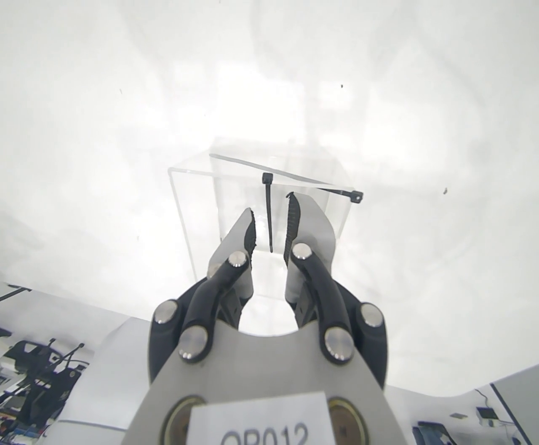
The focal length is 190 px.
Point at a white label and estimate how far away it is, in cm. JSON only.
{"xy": [298, 419], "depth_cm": 4.4}
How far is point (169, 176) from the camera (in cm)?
14.2
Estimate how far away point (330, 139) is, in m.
0.115
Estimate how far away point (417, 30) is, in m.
0.085
